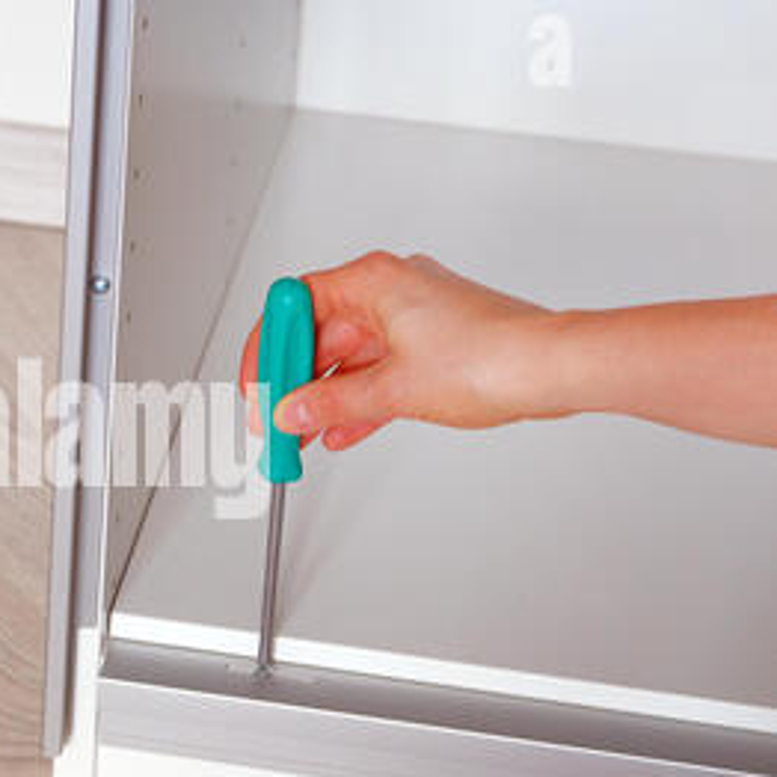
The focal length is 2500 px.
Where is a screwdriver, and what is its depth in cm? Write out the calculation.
Location: (280, 446)
Opposite edges: (265, 671), (289, 277)
Size in the image = √((289 - 265)² + (671 - 277)²) = 395 px
Real size ≈ 18.1 cm
Depth = focal length × real size / size in the image = 2500 × 18.1 / 395 = 114.6 cm
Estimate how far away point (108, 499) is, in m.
1.232
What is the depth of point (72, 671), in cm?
130.3
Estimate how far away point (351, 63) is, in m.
1.828
